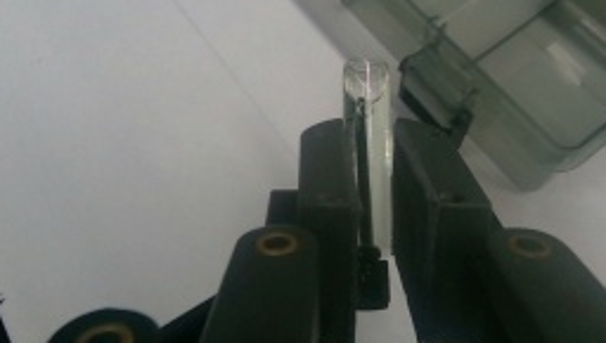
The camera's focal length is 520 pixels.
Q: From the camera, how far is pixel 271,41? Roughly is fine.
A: Around 19 centimeters
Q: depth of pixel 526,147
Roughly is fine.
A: Around 13 centimeters
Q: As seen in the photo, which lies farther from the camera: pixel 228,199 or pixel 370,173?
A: Pixel 228,199
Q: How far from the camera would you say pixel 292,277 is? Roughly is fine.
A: Around 7 centimeters
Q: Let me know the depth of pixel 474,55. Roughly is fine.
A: Around 17 centimeters
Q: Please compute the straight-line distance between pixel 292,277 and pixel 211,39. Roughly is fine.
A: Around 15 centimeters
